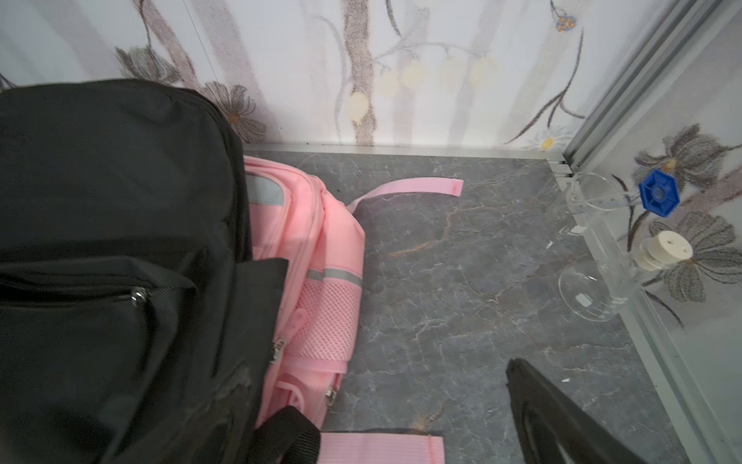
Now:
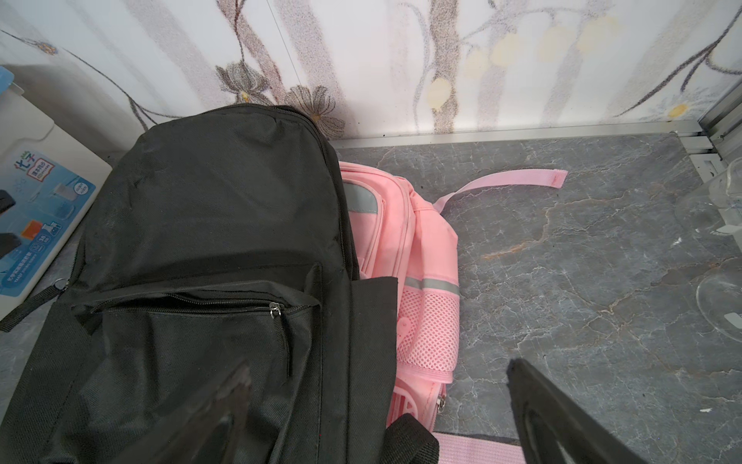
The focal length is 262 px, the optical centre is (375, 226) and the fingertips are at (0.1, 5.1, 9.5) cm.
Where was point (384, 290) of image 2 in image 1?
[271, 271]
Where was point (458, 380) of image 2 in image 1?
[356, 374]
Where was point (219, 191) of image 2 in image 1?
[91, 168]
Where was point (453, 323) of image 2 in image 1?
[351, 311]
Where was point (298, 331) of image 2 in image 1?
[162, 316]
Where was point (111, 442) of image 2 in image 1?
out of view
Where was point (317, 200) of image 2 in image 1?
[213, 184]
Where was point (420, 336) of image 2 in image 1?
[315, 326]
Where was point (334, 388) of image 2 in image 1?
[196, 376]
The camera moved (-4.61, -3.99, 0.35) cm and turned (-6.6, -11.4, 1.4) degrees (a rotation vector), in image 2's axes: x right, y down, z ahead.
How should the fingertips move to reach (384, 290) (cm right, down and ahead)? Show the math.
In image 1: (271, 271)
Lens distortion: small
With the camera's turn undone = (271, 271) rotated by (6.6, 11.4, -1.4) degrees = (329, 240)
Parallax in x = 329 - 384 = -55 px
Pixels from centre = 329 - 375 = -46 px
Depth = (focal length * move right - pixels from centre * move ahead) / parallax = (262 * (-4.61) - (-46) * 0.35) / (-55) = (-1207.82 - (-16.1)) / (-55) = -1191.72 / (-55) = 21.7 cm
Right of the camera: about 0.7 cm
Down from the camera: about 5.0 cm
Offset = (right, down, depth) - fingertips = (0.7, 5.0, 21.7) - (0.1, 5.1, 9.5) = (0.6, -0.1, 12.2) cm
Is that point where the fingertips would close? no
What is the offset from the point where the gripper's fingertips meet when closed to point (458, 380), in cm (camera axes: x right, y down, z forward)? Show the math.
In image 1: (356, 374)
Lens distortion: small
With the camera's turn undone = (356, 374) rotated by (6.6, 11.4, -1.4) degrees = (411, 337)
Parallax in x = 411 - 458 = -47 px
Pixels from centre = 411 - 375 = 36 px
Depth = (focal length * move right - pixels from centre * move ahead) / parallax = (262 * (-4.61) - 36 * 0.35) / (-47) = (-1207.82 - 12.6) / (-47) = -1220.42 / (-47) = 26.0 cm
Right of the camera: about 8.1 cm
Down from the camera: about 14.3 cm
Offset = (right, down, depth) - fingertips = (8.1, 14.3, 26.0) - (0.1, 5.1, 9.5) = (8.0, 9.2, 16.5) cm
Is that point where the fingertips would close? no
